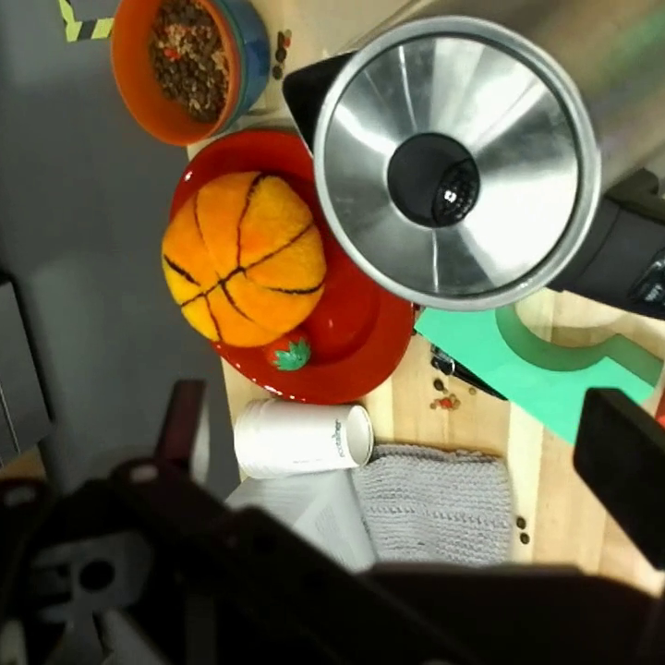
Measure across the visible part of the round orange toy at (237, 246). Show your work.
Real span ≈ 13.4 cm
Opposite edges: (202, 187), (288, 331)
Span in pixels = √((288 − 202)² + (331 − 187)²) = 168 px
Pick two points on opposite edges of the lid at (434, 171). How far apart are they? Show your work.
Real span ≈ 11.2 cm
Opposite edges: (323, 210), (587, 118)
Span in pixels = √((587 − 323)² + (210 − 118)²) = 280 px
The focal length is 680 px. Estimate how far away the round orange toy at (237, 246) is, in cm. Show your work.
Depth = focal length × real span ÷ span in pixels = 680 × 13.4 ÷ 168 = 54.2 cm
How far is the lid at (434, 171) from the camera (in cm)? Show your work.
Depth = focal length × real span ÷ span in pixels = 680 × 11.2 ÷ 280 = 27.2 cm
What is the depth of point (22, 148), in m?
2.29
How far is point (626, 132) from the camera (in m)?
0.25
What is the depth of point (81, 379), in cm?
270.3
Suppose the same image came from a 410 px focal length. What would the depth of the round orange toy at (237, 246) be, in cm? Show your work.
Depth = focal length × real span ÷ span in pixels = 410 × 13.4 ÷ 168 = 32.7 cm
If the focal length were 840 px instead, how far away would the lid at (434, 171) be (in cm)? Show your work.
Depth = focal length × real span ÷ span in pixels = 840 × 11.2 ÷ 280 = 33.6 cm
